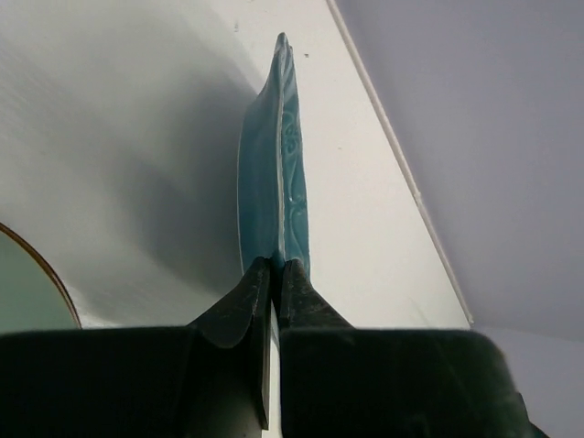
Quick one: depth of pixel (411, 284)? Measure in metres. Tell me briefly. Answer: The z-distance from the camera to pixel (411, 284) is 0.567 meters.
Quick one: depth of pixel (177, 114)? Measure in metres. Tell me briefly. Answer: The z-distance from the camera to pixel (177, 114) is 0.225 meters.
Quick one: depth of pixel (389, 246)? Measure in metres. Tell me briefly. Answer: The z-distance from the camera to pixel (389, 246) is 0.497 meters.
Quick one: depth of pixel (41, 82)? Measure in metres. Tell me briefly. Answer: The z-distance from the camera to pixel (41, 82) is 0.167 meters.
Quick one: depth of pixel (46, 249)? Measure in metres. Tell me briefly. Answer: The z-distance from the camera to pixel (46, 249) is 0.168 meters.
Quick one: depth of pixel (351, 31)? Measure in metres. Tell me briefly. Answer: The z-distance from the camera to pixel (351, 31) is 0.422 meters.
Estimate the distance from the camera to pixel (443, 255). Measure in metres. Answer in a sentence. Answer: The distance from the camera to pixel (443, 255) comes out to 0.725 meters.
